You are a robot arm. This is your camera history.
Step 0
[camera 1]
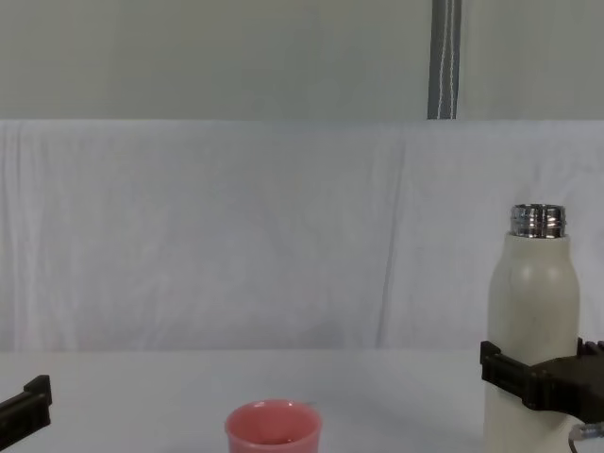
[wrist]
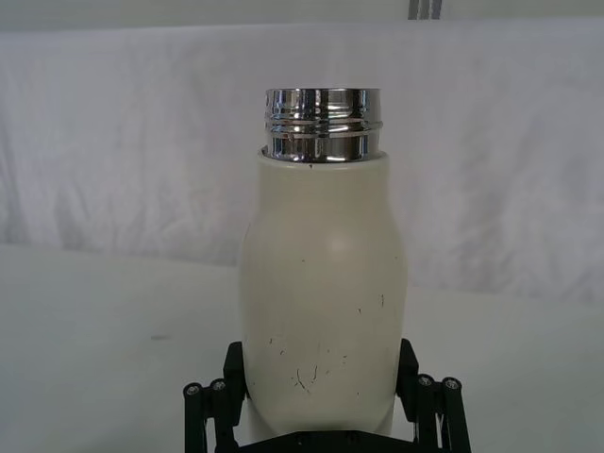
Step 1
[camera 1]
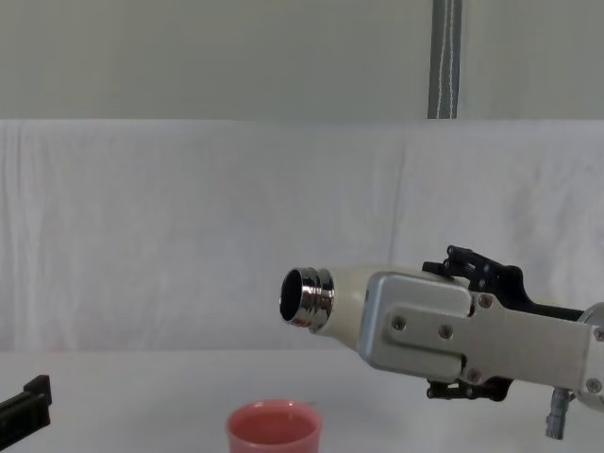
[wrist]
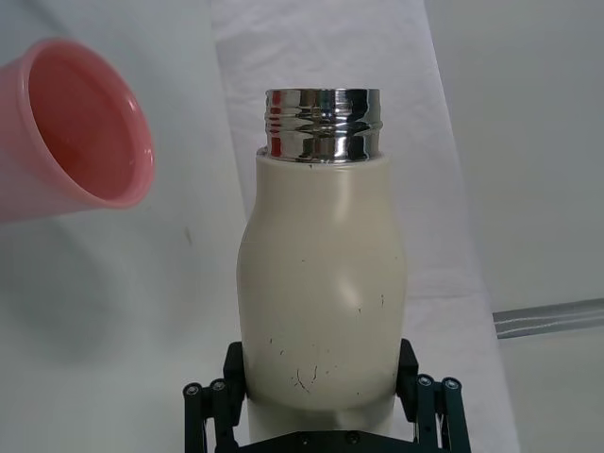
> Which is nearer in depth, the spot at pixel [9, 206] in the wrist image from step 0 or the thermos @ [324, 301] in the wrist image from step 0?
That's the thermos @ [324, 301] in the wrist image from step 0.
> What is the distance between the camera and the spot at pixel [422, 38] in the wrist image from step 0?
The depth is 423 millimetres.
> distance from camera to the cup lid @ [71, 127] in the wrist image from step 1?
About 180 millimetres.
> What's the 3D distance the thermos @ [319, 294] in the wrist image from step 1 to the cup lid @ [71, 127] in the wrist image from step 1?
Looks like 149 millimetres.
